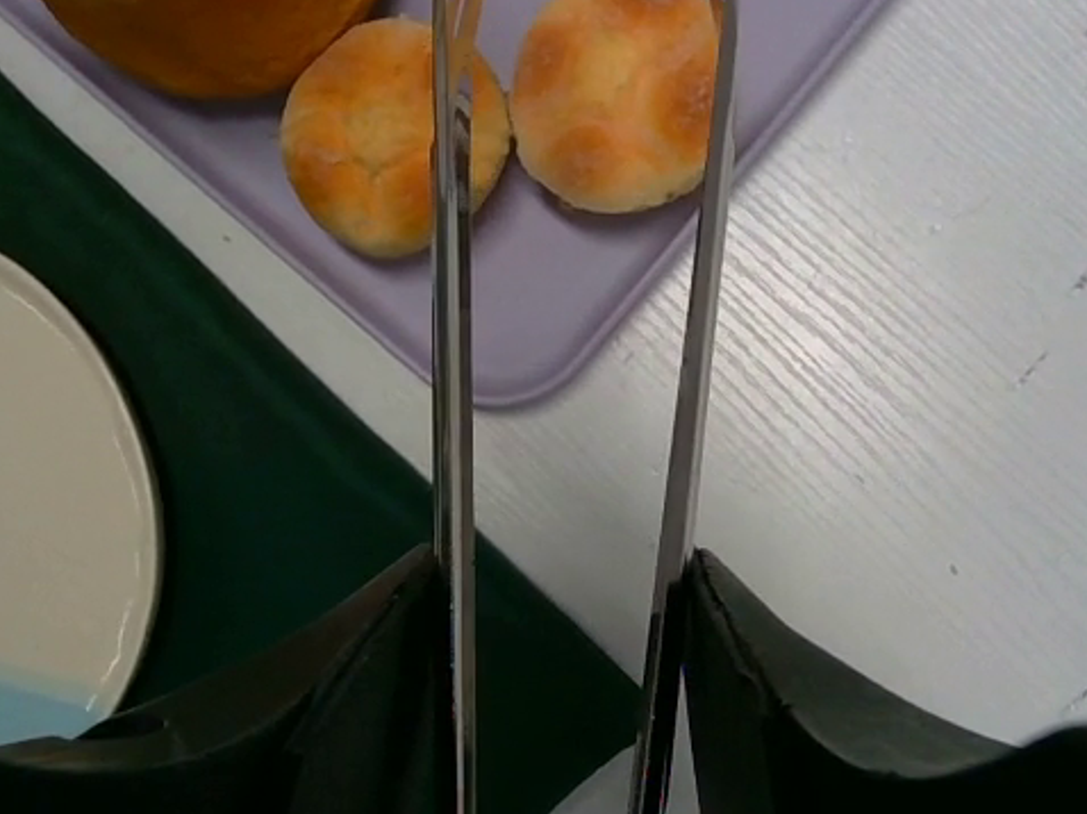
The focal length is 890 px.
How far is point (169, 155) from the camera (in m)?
0.284
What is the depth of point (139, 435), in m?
0.282
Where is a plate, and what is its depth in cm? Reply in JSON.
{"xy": [17, 526], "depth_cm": 29.4}
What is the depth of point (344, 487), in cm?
28.0
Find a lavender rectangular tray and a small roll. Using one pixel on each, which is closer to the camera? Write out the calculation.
Lavender rectangular tray: pixel (558, 280), depth ≈ 28.2 cm
Small roll: pixel (617, 53), depth ≈ 24.0 cm
Compare the depths: 24.0 < 28.2
Closer to the camera: small roll
